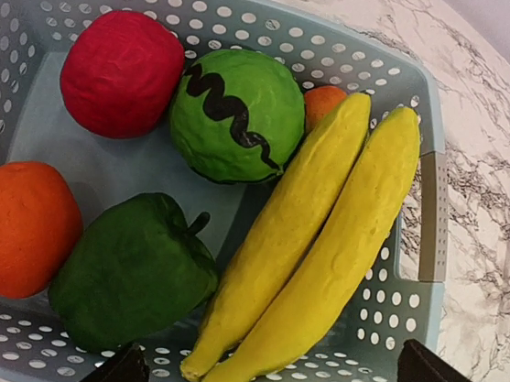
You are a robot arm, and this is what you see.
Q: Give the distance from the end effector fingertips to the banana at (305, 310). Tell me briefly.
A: 3.5 cm, roughly.
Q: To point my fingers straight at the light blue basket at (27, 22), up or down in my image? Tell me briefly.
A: Shift up.
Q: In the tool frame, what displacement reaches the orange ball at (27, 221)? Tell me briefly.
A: Go 11.1 cm left, 3.3 cm up and 3.4 cm forward.
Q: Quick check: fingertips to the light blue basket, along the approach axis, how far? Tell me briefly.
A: That'd be 11.2 cm.
